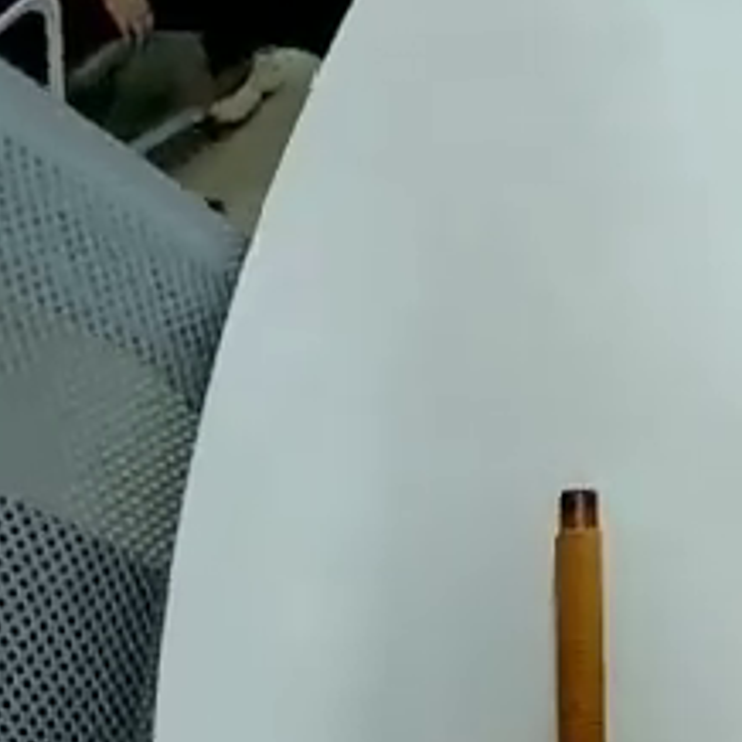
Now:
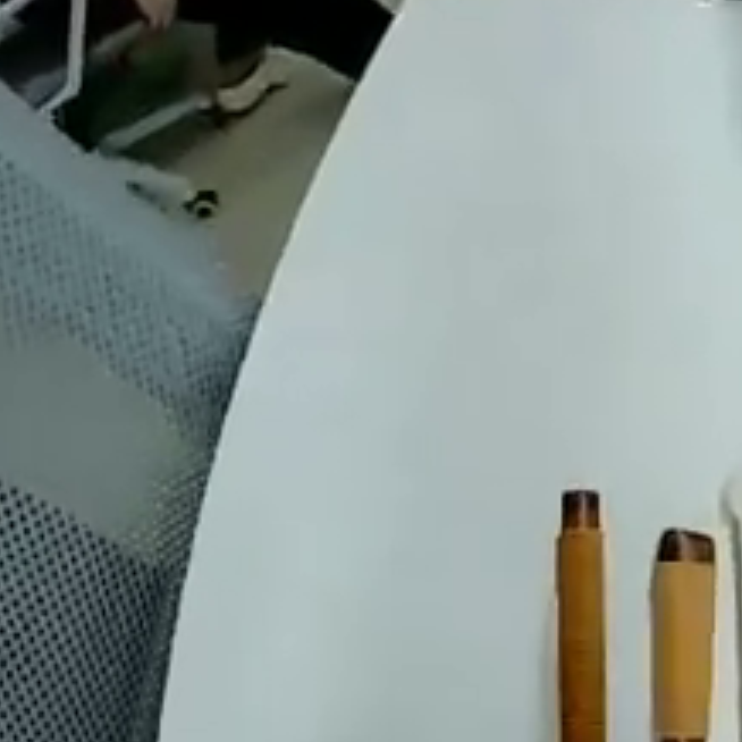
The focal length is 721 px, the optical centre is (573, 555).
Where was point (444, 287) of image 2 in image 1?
[469, 188]
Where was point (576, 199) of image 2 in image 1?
[610, 87]
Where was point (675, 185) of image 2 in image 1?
[718, 66]
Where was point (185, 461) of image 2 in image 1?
[180, 421]
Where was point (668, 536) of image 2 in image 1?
out of view
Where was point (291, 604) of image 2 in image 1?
[312, 569]
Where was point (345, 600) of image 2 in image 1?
[380, 557]
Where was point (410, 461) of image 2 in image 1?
[447, 380]
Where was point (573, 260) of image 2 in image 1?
[616, 146]
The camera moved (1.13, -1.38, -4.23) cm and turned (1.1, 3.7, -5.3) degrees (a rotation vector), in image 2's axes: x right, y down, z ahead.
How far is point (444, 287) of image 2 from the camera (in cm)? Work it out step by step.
Match in image 1: (469, 188)
Lens distortion: too large to triangulate
Depth ≈ 22.6 cm
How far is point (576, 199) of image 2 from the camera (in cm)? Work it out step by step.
Match in image 1: (610, 87)
Lens distortion: too large to triangulate
Depth ≈ 23.8 cm
